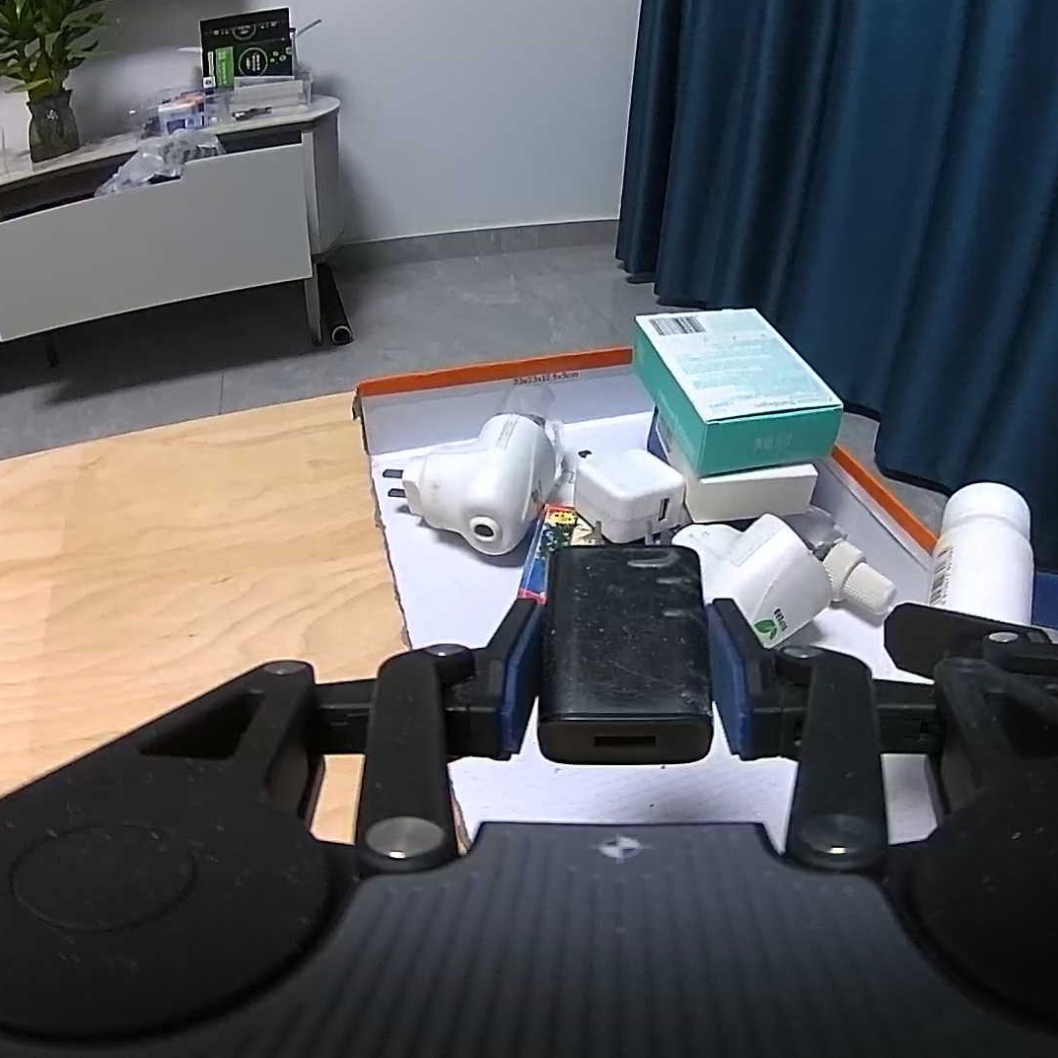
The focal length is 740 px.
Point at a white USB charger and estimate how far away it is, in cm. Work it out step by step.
Location: (629, 502)
Edge pixels: (572, 504), (684, 489)
Apparent size = sqrt((684 - 572)^2 + (504 - 489)^2) = 113 px
Real size: about 5.2 cm
Distance = focal length * real size / apparent size = 740 * 5.2 / 113 = 34.1 cm
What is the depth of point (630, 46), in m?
1.523
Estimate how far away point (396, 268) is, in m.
1.610
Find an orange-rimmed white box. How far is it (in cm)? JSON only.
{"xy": [471, 381], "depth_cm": 40.6}
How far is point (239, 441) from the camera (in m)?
0.404
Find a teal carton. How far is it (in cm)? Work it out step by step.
Location: (733, 384)
Edge pixels: (657, 418), (802, 358)
Apparent size = sqrt((802 - 657)^2 + (418 - 358)^2) = 157 px
Real size: about 7.6 cm
Distance = focal length * real size / apparent size = 740 * 7.6 / 157 = 35.8 cm
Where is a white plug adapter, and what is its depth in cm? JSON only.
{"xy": [481, 482], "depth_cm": 32.6}
